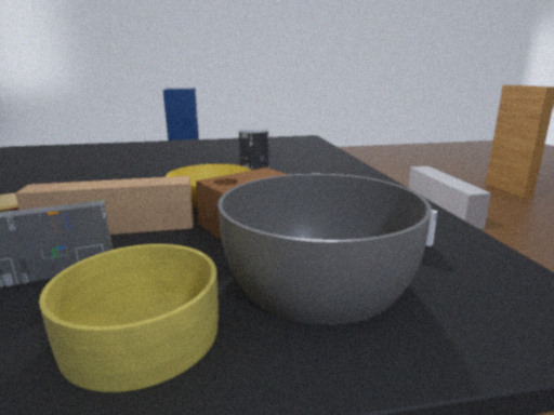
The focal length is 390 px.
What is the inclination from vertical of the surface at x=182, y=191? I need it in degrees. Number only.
0
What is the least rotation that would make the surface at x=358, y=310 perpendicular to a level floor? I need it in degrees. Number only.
24
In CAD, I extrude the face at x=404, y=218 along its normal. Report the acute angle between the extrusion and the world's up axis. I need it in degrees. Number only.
84
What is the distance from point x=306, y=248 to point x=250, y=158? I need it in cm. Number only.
52.6
